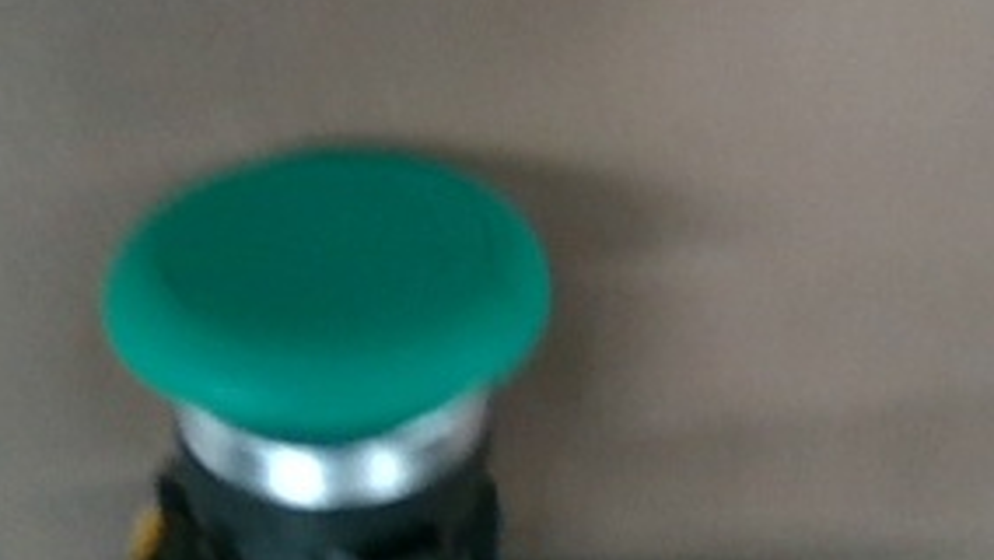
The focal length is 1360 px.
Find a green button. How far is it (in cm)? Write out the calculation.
Location: (309, 295)
Endpoints: (106, 297), (547, 297)
Apparent size = 547 - 106 = 441 px
Physical size ≈ 3.8 cm
Distance = focal length · physical size / apparent size = 1360 · 3.8 / 441 = 11.7 cm
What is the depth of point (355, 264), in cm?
12.0
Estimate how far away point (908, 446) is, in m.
0.15
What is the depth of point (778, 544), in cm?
15.4
